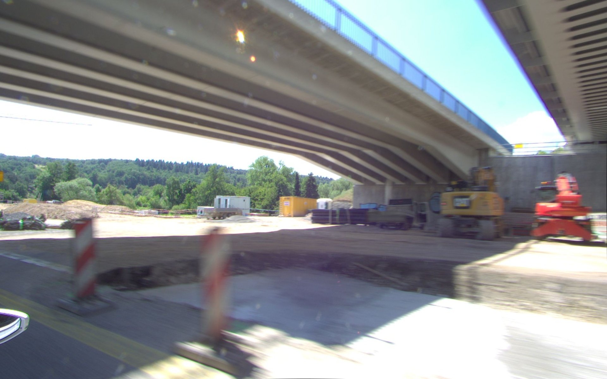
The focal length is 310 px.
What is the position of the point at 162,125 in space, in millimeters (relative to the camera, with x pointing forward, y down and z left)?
(17411, -3785, 7960)

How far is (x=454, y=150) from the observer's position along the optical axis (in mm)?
22994

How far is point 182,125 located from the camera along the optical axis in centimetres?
1827

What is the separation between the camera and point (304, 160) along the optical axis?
25786 millimetres

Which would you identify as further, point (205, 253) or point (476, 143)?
point (476, 143)

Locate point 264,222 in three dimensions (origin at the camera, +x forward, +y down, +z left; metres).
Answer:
(28.42, 2.42, 3.61)

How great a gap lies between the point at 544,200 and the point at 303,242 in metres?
13.9

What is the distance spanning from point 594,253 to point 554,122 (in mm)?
14431

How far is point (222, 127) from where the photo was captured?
58.4 feet

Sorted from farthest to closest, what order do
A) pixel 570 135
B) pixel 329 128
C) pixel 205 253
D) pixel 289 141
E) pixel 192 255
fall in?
pixel 570 135 → pixel 289 141 → pixel 329 128 → pixel 205 253 → pixel 192 255

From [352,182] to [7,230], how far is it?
24955 millimetres

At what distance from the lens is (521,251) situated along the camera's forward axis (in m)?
12.9

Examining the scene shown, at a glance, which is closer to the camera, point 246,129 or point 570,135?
point 246,129

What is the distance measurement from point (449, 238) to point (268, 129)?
11520mm

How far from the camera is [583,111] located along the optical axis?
1753 centimetres

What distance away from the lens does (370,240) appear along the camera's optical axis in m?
16.2

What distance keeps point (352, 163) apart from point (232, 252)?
18629mm

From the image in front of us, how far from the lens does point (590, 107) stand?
663 inches

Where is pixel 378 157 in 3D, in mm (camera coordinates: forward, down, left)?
(22797, -2682, -5480)

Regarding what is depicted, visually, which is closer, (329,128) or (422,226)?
(329,128)

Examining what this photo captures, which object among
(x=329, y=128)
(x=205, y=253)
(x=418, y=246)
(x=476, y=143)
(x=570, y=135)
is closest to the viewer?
(x=205, y=253)

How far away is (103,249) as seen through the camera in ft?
31.6

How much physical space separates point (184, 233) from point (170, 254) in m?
8.98
